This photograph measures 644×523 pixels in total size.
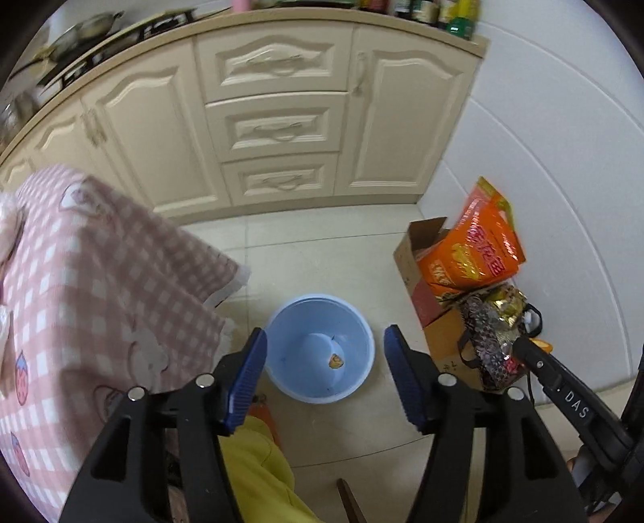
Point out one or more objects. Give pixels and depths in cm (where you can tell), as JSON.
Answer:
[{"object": "small brown scrap", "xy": [335, 361], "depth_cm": 73.0}, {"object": "patterned bag", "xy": [491, 342], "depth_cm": 50.2}, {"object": "light blue trash bin", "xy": [353, 379], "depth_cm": 52.3}, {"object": "orange bag", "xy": [470, 257], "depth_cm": 65.2}, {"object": "pink checked cloth", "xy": [93, 305]}]

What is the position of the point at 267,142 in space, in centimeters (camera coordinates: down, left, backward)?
(-40.1, 17.6, -69.2)

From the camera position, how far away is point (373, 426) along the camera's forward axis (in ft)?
2.145

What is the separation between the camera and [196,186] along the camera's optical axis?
78.3 centimetres

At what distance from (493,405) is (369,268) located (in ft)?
2.853

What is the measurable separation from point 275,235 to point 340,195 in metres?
0.308

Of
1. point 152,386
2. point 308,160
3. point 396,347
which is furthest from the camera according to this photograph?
point 308,160

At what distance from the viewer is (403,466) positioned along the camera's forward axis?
58.3cm

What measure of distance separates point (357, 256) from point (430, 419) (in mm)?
891

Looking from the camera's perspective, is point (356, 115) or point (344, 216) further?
point (344, 216)

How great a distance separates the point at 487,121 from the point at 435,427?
83.9cm

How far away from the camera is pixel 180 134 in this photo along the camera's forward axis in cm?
58.3

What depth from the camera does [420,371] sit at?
0.080 meters

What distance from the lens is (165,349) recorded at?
185 millimetres

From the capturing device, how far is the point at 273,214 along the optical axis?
39.77 inches

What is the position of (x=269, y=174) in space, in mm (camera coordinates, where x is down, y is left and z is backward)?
(-336, 190, -813)

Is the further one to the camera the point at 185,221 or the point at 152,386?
the point at 185,221

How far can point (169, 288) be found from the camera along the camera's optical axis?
20.8 cm
